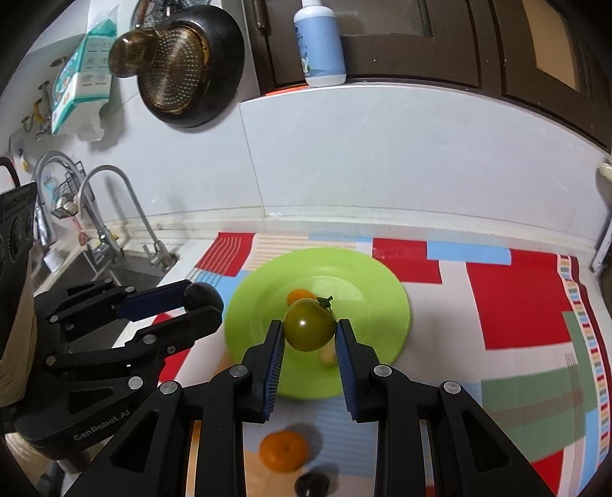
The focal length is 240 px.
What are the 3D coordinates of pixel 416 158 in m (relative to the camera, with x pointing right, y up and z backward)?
(0.146, 0.143, -0.275)

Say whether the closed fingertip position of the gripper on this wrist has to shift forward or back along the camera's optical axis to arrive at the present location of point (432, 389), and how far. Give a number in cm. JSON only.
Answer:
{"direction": "back", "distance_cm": 6.7}

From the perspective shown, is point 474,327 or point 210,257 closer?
point 474,327

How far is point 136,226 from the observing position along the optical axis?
53.0 centimetres

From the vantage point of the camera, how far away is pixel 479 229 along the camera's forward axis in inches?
11.75

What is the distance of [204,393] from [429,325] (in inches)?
10.05

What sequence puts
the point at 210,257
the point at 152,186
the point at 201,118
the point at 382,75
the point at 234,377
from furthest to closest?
the point at 152,186, the point at 210,257, the point at 201,118, the point at 382,75, the point at 234,377

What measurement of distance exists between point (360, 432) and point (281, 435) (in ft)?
0.239

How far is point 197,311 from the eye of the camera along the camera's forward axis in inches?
4.64

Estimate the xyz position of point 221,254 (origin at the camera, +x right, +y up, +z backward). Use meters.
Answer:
(-0.157, 0.015, -0.399)

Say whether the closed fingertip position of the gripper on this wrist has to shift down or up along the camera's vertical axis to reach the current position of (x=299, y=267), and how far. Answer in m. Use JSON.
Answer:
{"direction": "up", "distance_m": 0.030}

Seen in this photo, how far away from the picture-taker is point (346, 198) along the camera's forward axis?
349 mm

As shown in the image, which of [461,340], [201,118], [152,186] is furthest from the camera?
[152,186]

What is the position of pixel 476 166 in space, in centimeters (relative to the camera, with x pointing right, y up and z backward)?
(23.4, 13.6, -25.0)

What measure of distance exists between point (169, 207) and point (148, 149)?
0.146 meters

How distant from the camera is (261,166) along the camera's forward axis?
348mm

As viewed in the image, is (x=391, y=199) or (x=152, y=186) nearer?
(x=391, y=199)

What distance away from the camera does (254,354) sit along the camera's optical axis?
0.086m

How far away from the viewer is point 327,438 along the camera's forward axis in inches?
6.68

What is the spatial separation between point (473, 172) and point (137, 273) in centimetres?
68.2

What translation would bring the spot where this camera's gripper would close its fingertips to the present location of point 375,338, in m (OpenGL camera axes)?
(0.069, -0.043, -0.105)

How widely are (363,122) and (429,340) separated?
0.282 m

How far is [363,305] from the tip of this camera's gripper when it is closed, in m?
0.160

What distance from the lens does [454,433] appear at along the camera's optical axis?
0.040m

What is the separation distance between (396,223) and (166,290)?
1.037 feet

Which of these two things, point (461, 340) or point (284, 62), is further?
point (284, 62)

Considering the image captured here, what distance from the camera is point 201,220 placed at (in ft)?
1.466
